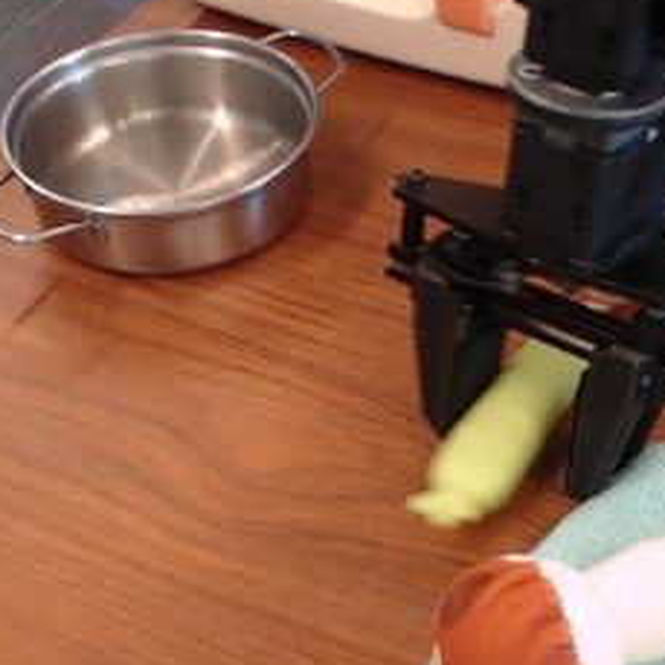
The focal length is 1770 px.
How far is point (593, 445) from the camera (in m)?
0.462
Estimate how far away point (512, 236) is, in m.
0.447
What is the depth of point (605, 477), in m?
0.466
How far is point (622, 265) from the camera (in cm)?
44.6
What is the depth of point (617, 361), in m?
0.443
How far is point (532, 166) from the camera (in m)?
0.433
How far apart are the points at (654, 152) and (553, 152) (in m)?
0.030
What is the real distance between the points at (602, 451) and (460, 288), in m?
0.057
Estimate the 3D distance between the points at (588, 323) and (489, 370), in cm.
5.2
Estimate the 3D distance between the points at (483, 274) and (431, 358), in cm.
2.7
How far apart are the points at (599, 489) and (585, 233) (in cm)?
7.2
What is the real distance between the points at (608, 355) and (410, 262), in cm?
6.7
